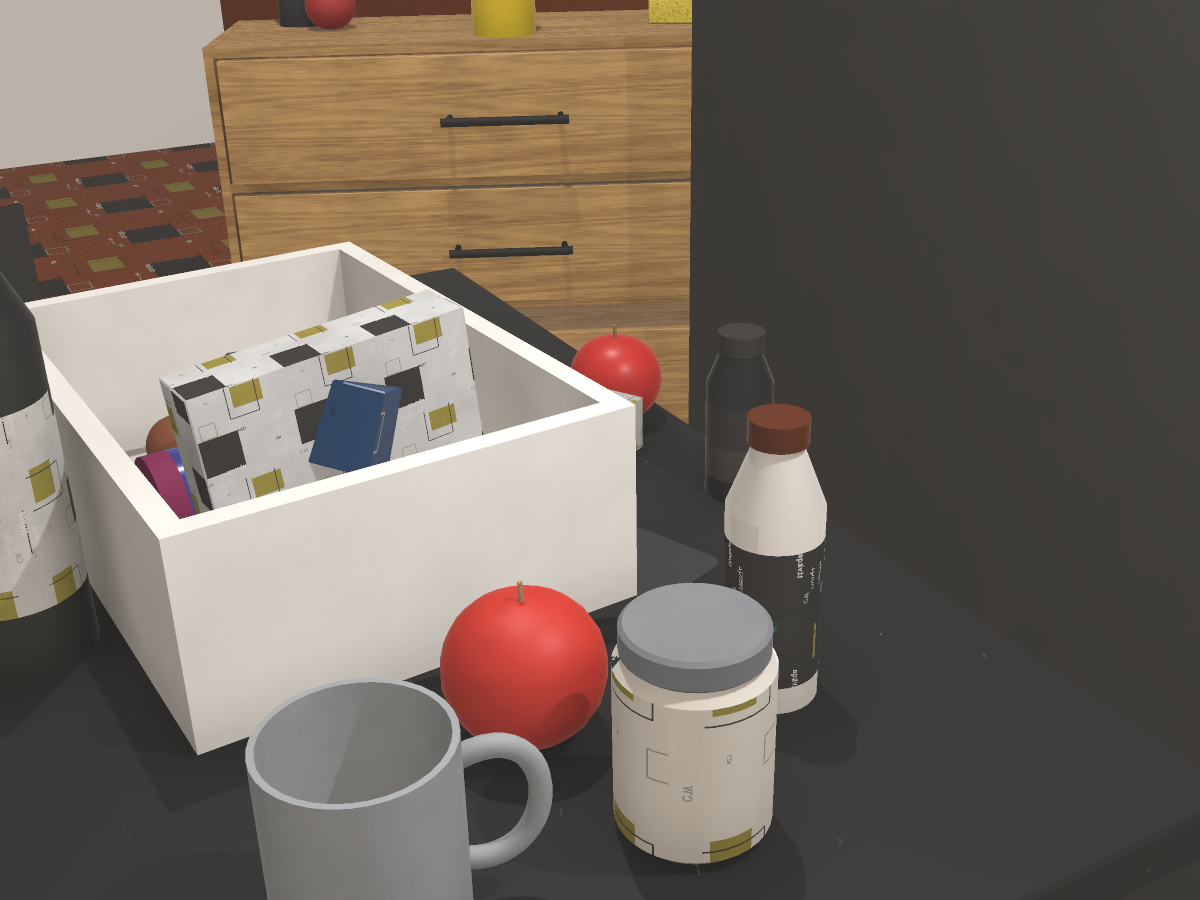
Work out how far pixel (413, 413) is from the camera's viewpoint. (Unit: meters)
Answer:
Roughly 0.771 metres
The bottle at pixel (732, 401) — depth in meters?
Answer:
Roughly 0.867 metres
Range to the jar at pixel (694, 722) in meters?
Answer:
Roughly 0.556 metres
Is pixel (1012, 181) more remote from the camera than pixel (715, 548)? (yes/no)
Answer:
Yes
What's the z-distance of pixel (953, 348) from the camera in meters?
Answer:
Roughly 1.162 metres
Which is the far one, the box at pixel (286, 387) or pixel (992, 319)?
Answer:
Pixel (992, 319)
